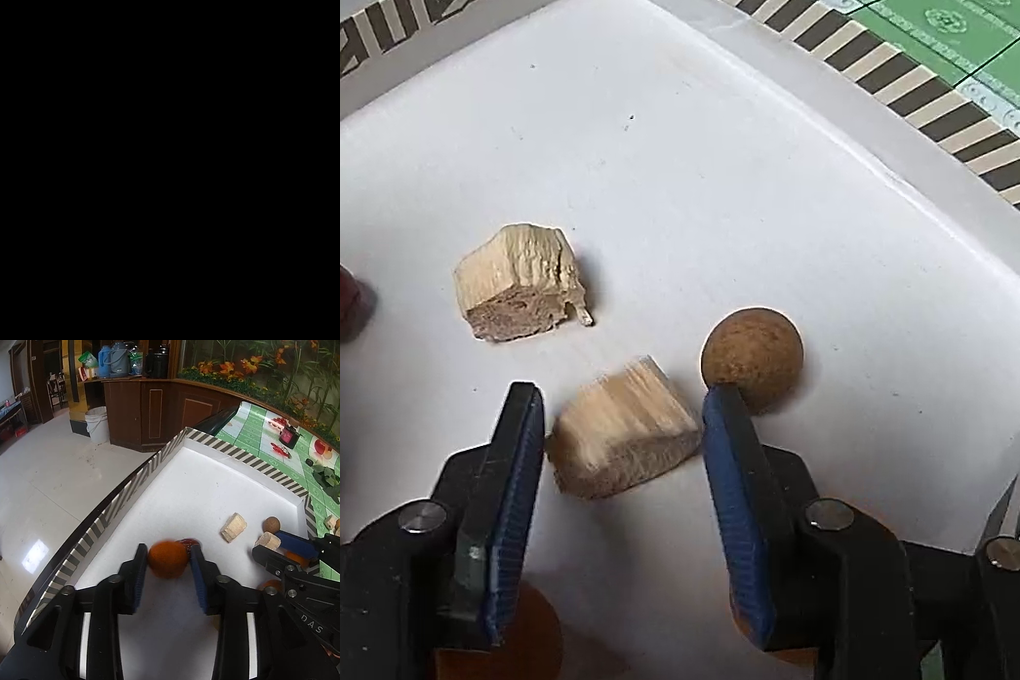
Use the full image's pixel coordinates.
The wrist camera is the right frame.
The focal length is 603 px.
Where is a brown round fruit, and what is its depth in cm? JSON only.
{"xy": [751, 345], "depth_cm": 12.3}
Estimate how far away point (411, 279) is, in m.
0.160
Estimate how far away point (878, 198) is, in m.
0.165
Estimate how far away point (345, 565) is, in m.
0.066
